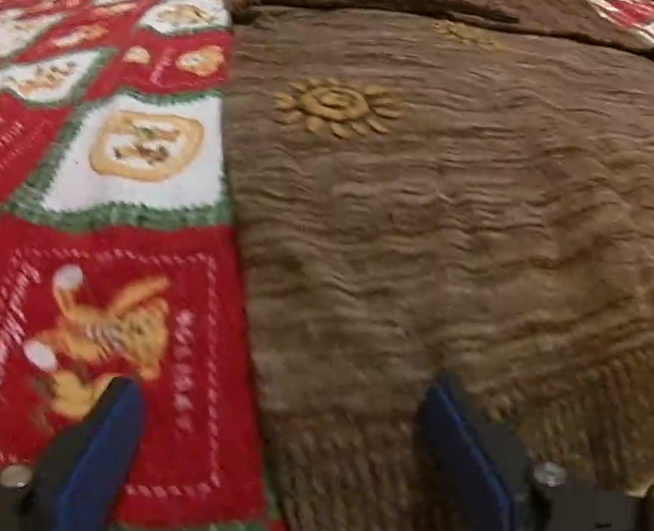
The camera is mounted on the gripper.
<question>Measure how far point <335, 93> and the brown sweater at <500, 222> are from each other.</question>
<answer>Just about 98 millimeters.</answer>
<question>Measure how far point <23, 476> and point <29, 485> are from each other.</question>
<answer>Just about 3 millimeters.</answer>
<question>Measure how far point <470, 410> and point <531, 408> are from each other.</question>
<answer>Just about 33 millimeters.</answer>
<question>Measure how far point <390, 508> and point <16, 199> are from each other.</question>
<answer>Just about 165 millimeters.</answer>
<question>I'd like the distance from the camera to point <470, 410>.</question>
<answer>Maybe 94 millimeters.</answer>
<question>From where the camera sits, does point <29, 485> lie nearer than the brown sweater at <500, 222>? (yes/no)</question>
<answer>yes</answer>
